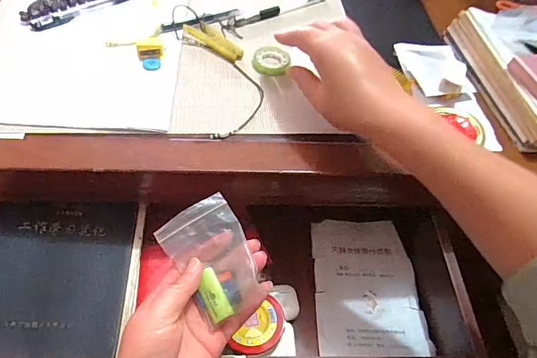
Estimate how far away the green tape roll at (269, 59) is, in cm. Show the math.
Edge pixels: (251, 61), (291, 61)
Real size ≈ 4.6 cm
Size in pixels = 291 - 251 = 40 px
Focal length ≈ 380 px
Depth = focal length * real size / size in pixels = 380 * 4.6 / 40 = 43.7 cm
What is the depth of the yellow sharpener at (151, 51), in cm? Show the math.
Edge pixels: (136, 52), (163, 50)
Real size ≈ 3.0 cm
Size in pixels = sqrt((163 - 136)^2 + (52 - 50)^2) = 27 px
Depth = focal length * real size / size in pixels = 380 * 3.0 / 27 = 42.2 cm
